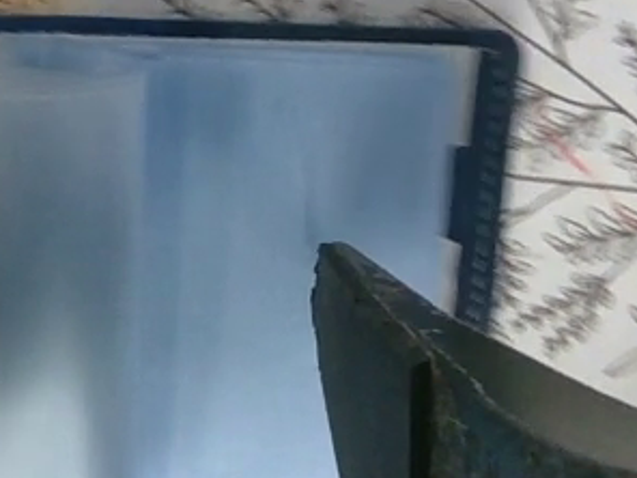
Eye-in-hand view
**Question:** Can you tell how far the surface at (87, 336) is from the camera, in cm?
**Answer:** 15.0cm

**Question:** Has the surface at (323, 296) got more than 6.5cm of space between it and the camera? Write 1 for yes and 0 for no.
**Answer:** 1

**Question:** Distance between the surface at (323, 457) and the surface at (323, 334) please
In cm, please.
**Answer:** 3.9cm

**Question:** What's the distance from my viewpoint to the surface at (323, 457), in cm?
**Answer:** 17.8cm

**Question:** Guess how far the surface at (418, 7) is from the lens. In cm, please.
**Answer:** 15.6cm

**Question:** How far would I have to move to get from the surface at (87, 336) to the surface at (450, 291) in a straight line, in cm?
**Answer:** 6.3cm

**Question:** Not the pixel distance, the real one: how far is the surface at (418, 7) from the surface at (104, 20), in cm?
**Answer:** 5.2cm

